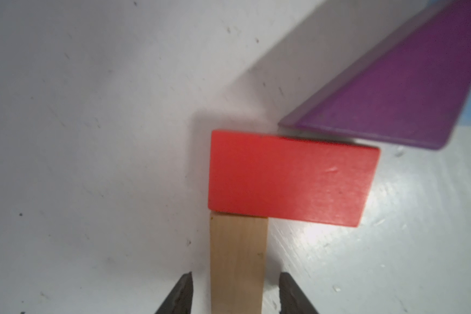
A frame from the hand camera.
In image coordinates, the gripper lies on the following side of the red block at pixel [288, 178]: left.
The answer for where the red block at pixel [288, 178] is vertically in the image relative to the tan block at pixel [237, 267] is up.
